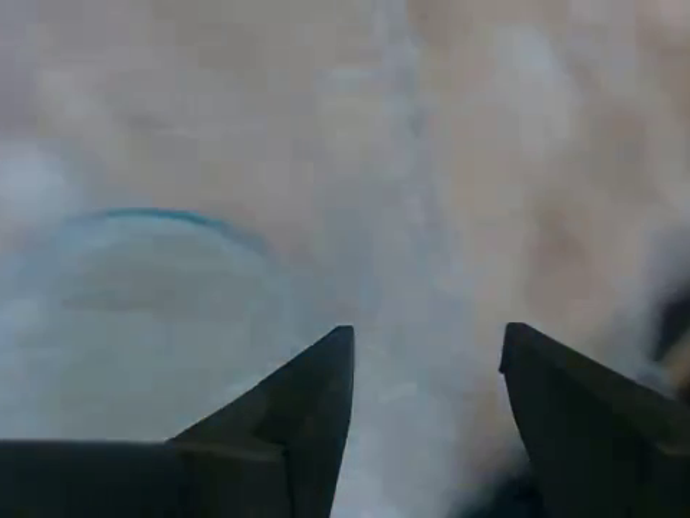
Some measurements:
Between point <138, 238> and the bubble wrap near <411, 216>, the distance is 11.9 cm.
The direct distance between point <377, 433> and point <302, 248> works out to 9.2 cm.
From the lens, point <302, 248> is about 21.0 cm away.
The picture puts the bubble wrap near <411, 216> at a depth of 22.1 cm.
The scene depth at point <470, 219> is 22.8 cm.
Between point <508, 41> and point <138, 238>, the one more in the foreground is point <138, 238>.
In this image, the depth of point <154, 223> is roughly 19.7 cm.
